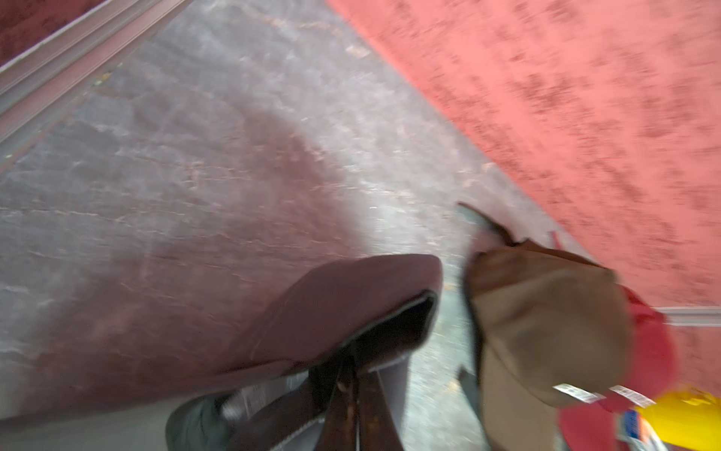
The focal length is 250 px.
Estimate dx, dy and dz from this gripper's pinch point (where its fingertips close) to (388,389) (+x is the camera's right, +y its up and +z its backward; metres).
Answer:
(0.017, -0.035, -0.044)

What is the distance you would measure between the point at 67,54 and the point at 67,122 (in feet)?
0.220

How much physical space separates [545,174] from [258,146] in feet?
1.597

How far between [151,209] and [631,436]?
2.614ft

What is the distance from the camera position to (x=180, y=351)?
16.3 centimetres

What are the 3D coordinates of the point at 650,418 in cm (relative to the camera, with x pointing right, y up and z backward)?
(57.8, -36.0, -49.9)

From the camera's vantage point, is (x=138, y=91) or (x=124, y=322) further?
(x=138, y=91)

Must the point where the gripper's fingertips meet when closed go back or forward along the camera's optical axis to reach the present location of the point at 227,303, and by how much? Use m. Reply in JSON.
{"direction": "forward", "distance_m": 0.089}

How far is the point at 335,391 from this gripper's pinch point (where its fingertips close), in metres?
0.022

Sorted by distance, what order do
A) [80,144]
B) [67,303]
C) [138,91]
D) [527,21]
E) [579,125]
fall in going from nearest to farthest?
[67,303] < [80,144] < [138,91] < [527,21] < [579,125]

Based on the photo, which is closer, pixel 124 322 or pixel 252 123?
pixel 124 322

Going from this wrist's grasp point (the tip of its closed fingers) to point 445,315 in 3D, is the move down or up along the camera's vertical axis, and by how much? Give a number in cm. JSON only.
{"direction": "down", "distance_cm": 5.0}

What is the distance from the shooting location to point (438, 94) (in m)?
0.406

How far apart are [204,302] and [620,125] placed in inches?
21.30

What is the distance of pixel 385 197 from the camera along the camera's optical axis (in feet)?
0.963

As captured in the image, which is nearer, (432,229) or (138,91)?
(138,91)

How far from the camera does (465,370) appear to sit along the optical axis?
294 mm

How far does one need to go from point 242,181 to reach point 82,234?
10.0cm

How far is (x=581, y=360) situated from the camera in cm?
25.2

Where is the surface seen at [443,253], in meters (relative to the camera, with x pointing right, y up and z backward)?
(0.109, -0.035, -0.322)

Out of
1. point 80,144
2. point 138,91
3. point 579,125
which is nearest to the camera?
point 80,144

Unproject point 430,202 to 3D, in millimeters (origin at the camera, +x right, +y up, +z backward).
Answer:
(96, 26, -334)

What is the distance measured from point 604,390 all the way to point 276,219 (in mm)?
365

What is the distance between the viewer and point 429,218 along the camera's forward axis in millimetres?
325

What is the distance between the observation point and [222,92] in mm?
223

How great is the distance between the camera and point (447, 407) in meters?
0.267

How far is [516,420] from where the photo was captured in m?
0.289
